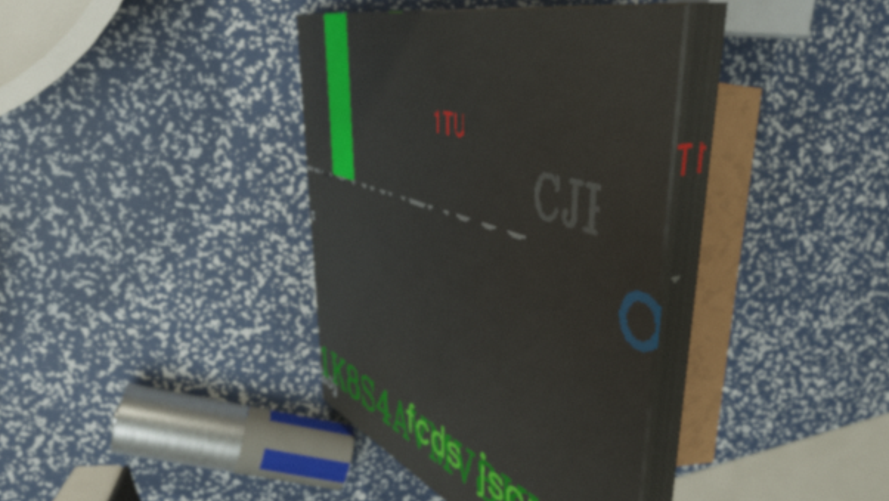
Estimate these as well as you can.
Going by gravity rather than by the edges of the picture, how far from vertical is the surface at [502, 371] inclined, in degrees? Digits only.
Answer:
23
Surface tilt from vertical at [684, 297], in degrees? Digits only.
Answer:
67
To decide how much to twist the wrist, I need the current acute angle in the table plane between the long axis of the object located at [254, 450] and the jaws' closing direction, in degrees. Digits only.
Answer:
19
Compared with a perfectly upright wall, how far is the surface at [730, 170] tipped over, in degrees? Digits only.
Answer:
90
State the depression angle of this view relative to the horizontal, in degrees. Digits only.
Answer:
71
